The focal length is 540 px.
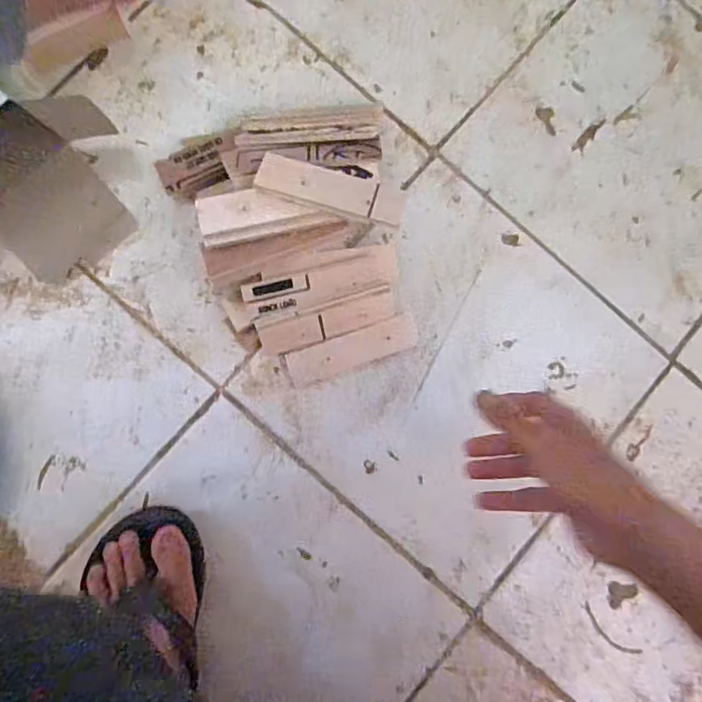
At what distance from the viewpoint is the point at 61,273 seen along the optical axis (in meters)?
0.485

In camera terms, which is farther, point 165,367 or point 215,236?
point 165,367

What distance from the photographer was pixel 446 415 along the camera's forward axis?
1.617 ft

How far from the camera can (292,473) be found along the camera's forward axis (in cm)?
47.8

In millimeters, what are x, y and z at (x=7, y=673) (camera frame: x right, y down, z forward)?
(-232, 218, 362)

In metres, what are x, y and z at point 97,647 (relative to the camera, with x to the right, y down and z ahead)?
(-0.189, 0.222, 0.401)

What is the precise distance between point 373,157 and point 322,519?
1.030 feet

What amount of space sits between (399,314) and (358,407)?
9.3 centimetres

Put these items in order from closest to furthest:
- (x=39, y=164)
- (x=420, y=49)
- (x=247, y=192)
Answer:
(x=247, y=192) → (x=39, y=164) → (x=420, y=49)

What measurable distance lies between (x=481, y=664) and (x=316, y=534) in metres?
0.185

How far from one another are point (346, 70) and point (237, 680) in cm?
55.3

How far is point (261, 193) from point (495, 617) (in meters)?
0.416

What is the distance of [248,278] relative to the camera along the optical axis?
1.500 feet

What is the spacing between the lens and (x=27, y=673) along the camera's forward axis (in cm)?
37.0

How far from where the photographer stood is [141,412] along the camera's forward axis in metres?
0.477

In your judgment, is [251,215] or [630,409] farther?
[630,409]

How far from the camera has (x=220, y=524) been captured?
0.468 m

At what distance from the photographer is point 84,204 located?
48.7 cm

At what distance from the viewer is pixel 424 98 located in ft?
1.714

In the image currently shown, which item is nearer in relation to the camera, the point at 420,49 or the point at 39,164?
the point at 39,164

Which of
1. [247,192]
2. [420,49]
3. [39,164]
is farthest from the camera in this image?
[420,49]

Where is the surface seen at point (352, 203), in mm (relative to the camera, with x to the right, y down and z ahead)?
(1, -121, 441)

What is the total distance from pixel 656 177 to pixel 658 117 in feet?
0.202
